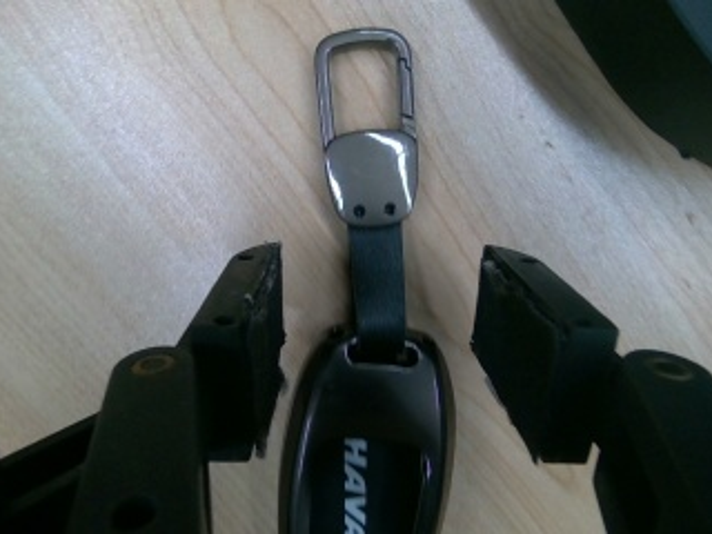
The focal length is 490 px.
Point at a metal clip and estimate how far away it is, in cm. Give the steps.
Pixel: (370, 154)
Endpoints: (360, 29), (374, 224)
Size in pixels = √((374 - 360)² + (224 - 29)²) = 196 px
True size ≈ 4.4 cm
Distance = focal length × true size / size in pixels = 490 × 4.4 / 196 = 11.0 cm
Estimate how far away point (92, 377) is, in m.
0.126
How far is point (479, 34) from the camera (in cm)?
11.0
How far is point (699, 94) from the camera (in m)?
0.091
